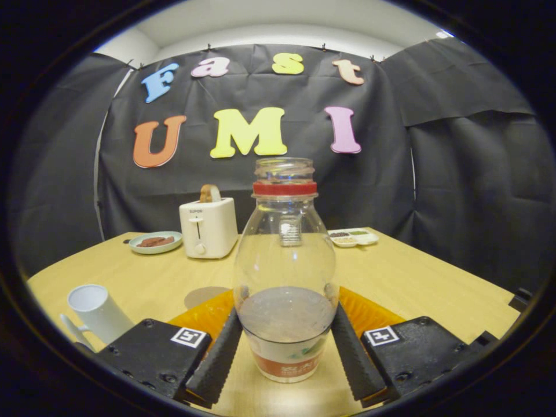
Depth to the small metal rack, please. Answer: not in the image
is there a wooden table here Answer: yes
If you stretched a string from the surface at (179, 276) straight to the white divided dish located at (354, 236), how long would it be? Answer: 0.492 meters
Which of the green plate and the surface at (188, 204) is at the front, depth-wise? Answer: the surface at (188, 204)
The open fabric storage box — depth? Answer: not visible
